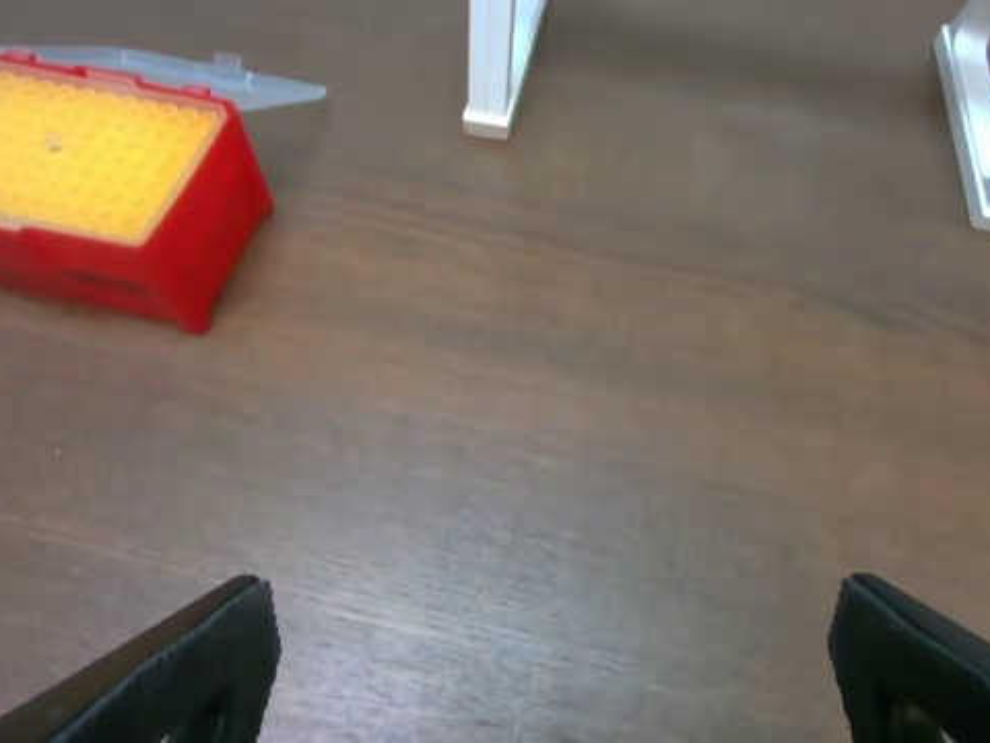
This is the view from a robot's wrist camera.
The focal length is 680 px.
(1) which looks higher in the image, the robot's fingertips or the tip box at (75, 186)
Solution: the tip box at (75, 186)
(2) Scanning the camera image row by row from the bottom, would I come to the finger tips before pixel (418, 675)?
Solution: no
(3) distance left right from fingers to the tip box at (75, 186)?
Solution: 0.189 metres left
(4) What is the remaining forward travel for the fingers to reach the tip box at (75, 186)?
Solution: 0.187 metres
